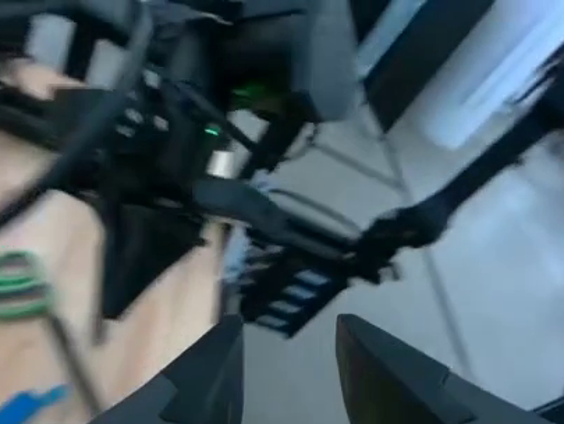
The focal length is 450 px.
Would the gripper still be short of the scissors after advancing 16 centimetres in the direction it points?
yep

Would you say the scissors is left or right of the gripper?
left

